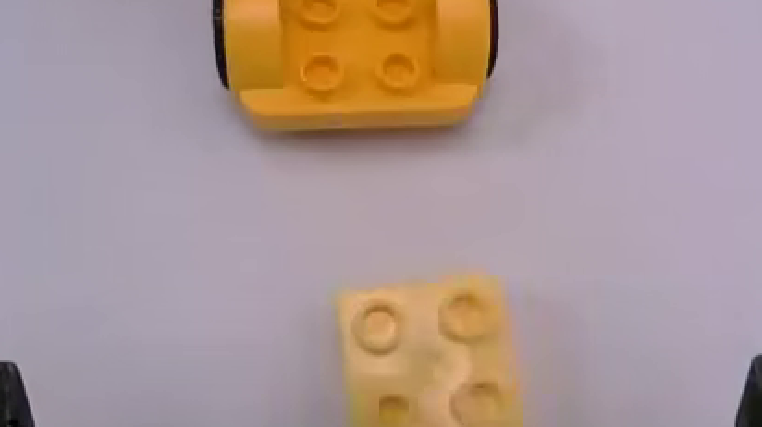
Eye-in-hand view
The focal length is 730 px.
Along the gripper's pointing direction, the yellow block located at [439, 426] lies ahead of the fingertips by 24 millimeters.
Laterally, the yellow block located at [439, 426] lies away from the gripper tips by 10 millimeters right.
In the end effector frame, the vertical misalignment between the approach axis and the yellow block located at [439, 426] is 30 millimeters down.
